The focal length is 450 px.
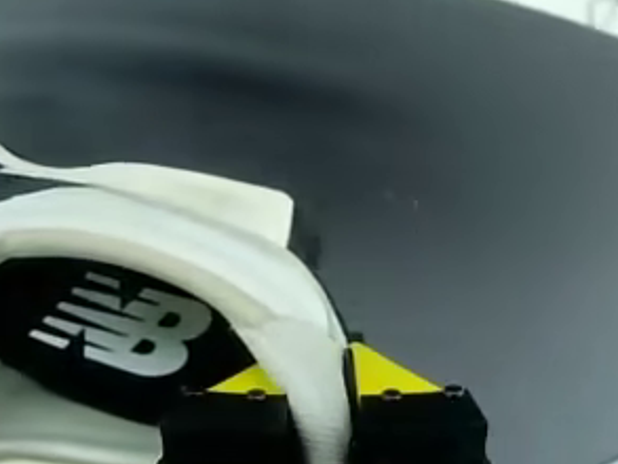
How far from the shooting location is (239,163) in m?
0.26

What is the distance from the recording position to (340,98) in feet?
0.84

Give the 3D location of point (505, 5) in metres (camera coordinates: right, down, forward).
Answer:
(0.135, -0.154, 0.256)

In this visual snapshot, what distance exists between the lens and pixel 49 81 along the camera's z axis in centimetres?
23.9

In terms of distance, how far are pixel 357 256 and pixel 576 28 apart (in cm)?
23.5

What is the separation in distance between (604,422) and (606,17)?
126.1cm

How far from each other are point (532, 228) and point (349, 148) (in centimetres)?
13.8

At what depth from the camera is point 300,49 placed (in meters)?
0.25

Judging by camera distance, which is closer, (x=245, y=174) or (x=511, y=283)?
(x=245, y=174)

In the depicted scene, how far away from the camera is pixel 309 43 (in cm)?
25.0

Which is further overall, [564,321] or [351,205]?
[564,321]

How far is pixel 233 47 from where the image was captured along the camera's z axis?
24.6cm

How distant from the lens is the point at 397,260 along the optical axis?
271 mm

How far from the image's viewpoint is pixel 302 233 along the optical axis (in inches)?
10.34

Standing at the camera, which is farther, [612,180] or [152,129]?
[612,180]

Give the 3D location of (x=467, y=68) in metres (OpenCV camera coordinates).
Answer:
(0.102, -0.103, 0.259)

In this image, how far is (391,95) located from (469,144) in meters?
0.06

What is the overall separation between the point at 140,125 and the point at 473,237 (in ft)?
0.72

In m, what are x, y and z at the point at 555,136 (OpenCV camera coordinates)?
(0.171, -0.063, 0.270)

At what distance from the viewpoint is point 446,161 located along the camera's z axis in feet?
0.87

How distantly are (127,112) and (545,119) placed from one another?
273mm
